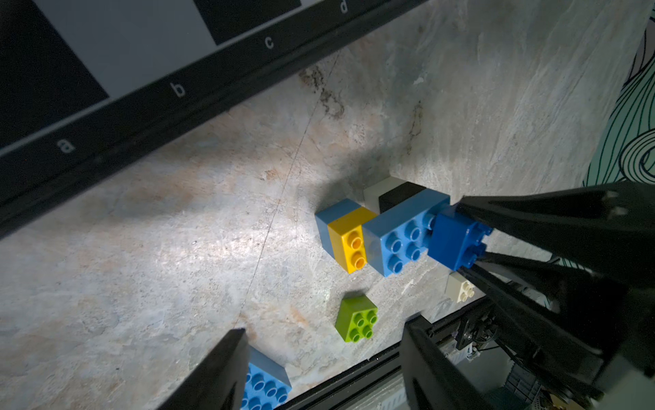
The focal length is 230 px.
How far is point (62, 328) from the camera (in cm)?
12.2
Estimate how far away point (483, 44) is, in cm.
21.1
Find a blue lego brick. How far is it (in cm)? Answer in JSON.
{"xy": [396, 232], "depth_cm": 14.7}
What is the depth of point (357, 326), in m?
0.209
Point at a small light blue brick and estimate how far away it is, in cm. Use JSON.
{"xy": [342, 208], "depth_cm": 17.7}
